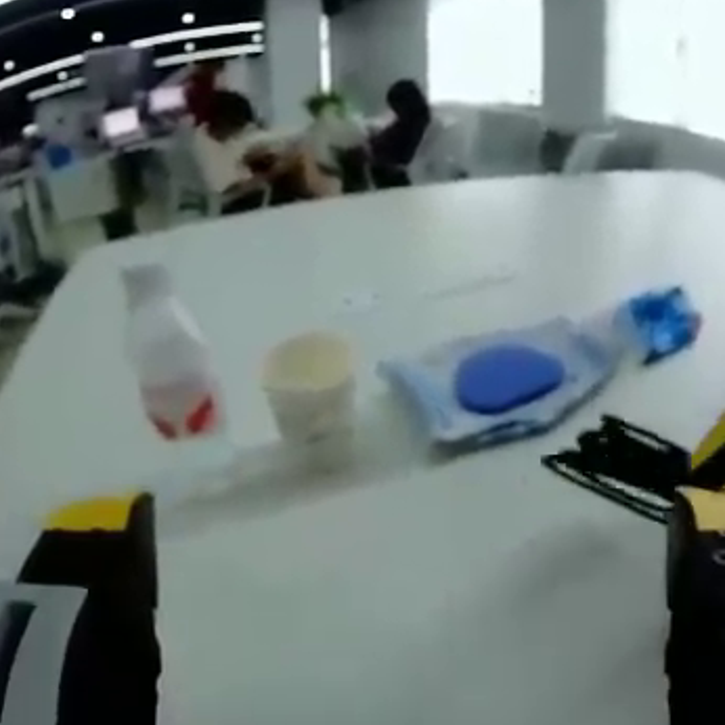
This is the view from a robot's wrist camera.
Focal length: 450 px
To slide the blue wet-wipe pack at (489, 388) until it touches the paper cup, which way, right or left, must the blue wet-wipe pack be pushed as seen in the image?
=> left
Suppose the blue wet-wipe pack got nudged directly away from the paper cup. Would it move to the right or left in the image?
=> right
